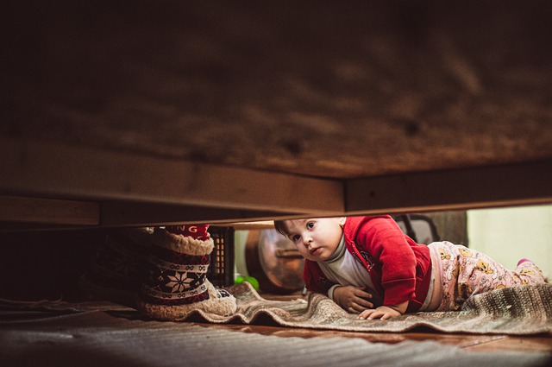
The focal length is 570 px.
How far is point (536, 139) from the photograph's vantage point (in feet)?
2.18

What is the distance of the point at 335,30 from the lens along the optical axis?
39 cm

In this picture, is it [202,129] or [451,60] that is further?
[202,129]

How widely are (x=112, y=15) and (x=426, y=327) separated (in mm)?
909

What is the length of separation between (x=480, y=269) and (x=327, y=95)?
4.01ft

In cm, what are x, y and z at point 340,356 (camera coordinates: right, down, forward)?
(10, 27, 88)

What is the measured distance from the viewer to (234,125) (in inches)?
23.8

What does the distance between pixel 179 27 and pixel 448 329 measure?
2.83 feet

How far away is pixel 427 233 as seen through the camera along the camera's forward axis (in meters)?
2.83

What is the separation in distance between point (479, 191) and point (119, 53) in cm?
59

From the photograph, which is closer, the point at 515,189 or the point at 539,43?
the point at 539,43

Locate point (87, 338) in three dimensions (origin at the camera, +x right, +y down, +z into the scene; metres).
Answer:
(-0.37, 0.30, 1.11)

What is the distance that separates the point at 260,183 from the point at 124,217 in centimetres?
55

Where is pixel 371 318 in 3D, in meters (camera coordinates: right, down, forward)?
(0.22, 0.31, 1.30)

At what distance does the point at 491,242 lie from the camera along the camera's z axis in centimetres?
342

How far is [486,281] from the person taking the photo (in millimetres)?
1547

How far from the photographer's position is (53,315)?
5.03 feet

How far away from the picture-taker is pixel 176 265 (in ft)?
4.65

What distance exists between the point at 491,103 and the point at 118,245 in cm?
132

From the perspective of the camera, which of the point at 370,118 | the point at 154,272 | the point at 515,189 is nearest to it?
the point at 370,118

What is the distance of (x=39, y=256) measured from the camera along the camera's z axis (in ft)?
6.57

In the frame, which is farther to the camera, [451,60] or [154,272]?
[154,272]

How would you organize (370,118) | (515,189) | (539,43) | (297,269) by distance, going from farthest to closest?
(297,269)
(515,189)
(370,118)
(539,43)
